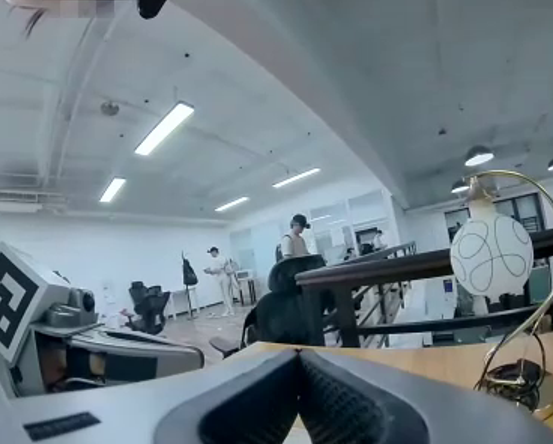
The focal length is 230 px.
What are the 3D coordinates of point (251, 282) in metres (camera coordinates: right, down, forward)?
(-0.652, 1.534, 5.692)

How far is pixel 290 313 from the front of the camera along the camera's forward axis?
97.8 centimetres

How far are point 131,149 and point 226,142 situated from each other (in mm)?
1795

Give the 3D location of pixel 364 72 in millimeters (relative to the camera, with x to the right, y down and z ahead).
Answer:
(1123, -2026, 2625)

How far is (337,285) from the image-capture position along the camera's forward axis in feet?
2.550

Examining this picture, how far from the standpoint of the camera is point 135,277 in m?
4.818

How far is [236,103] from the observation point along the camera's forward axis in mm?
3434

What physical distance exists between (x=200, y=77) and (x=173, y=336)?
4140mm

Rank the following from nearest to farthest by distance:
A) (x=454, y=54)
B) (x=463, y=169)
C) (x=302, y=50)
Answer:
(x=302, y=50), (x=454, y=54), (x=463, y=169)

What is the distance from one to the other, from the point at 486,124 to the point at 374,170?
3217mm

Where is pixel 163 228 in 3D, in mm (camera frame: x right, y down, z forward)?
(-2926, 127, 5624)

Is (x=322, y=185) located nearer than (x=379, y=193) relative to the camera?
No

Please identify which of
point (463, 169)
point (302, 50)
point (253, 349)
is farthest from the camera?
point (463, 169)

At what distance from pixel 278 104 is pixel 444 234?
5.416 m

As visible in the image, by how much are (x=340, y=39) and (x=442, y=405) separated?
308.4 centimetres

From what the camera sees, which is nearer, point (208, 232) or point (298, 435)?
point (298, 435)

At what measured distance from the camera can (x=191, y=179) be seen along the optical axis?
5453mm

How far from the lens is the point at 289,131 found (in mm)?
4377

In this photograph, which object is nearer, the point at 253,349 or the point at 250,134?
the point at 253,349

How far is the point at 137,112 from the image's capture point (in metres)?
3.081

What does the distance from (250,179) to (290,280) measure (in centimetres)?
529.1

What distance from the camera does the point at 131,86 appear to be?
8.540 ft

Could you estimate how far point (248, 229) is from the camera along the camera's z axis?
6.084 meters
